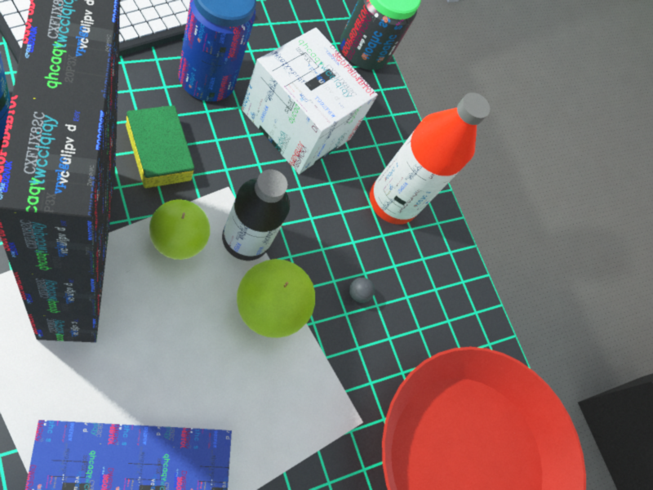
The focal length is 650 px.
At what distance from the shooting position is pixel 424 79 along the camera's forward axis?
2224 millimetres

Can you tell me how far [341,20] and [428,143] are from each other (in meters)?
0.34

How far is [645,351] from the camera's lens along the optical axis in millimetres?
2052

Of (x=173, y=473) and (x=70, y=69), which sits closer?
(x=70, y=69)

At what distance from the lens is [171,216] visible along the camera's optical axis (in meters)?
0.68

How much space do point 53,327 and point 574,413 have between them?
165.6 cm

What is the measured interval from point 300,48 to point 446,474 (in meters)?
0.51

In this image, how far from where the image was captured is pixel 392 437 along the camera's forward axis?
705 mm

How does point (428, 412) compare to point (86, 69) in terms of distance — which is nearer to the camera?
point (86, 69)

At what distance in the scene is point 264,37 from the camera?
88.0cm

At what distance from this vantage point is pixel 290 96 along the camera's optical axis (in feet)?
2.40

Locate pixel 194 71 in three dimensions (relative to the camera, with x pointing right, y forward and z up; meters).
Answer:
(-0.154, 0.762, 0.202)

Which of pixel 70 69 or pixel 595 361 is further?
pixel 595 361

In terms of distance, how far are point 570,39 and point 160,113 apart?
87.10 inches

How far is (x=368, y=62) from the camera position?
0.89 m

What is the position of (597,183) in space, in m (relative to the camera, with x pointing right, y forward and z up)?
(0.942, 2.276, 0.215)

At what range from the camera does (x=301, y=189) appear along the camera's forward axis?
80.3 centimetres
